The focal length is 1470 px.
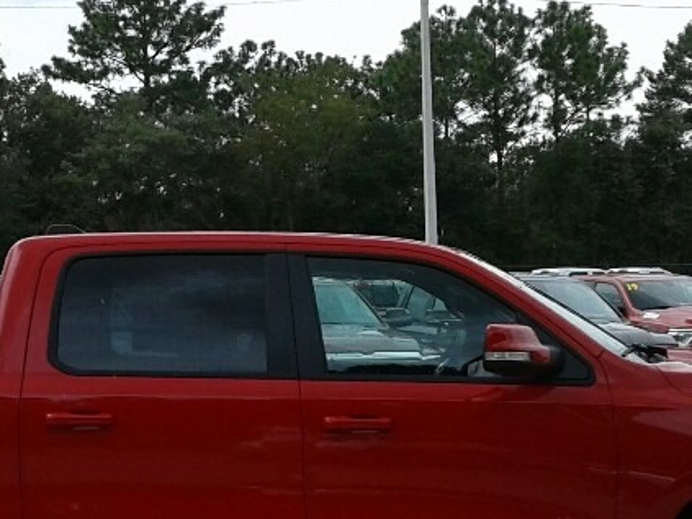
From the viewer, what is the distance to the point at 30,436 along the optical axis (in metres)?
5.36

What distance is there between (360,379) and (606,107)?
2836 inches

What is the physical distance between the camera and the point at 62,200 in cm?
6489

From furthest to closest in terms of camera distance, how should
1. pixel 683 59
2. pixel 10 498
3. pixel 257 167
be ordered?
pixel 683 59 → pixel 257 167 → pixel 10 498

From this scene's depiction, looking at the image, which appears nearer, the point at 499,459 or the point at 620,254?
the point at 499,459

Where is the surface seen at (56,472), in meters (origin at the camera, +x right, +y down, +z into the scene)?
(-1.07, 0.79, 5.37)

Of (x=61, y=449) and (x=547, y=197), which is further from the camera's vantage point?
(x=547, y=197)

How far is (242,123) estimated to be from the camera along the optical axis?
68.3 m

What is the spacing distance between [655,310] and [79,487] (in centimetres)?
1744

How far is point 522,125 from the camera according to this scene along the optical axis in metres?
75.1

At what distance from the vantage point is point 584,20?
7532 centimetres

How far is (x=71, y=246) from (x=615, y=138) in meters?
68.5

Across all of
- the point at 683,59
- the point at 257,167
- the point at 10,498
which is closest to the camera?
the point at 10,498

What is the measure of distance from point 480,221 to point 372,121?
6.90 m

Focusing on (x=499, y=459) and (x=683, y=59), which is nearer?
(x=499, y=459)

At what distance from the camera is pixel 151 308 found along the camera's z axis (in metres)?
5.63

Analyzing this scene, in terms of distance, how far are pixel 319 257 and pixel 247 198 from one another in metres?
59.8

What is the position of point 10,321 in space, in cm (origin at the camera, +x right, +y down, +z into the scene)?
(-128, 24, 554)

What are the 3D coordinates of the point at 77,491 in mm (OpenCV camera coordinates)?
(-992, 861, 5369)

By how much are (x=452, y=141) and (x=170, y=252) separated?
227 feet

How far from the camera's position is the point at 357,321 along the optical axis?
5.69 meters

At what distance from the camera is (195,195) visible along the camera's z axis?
64465 millimetres

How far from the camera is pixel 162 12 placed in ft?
246
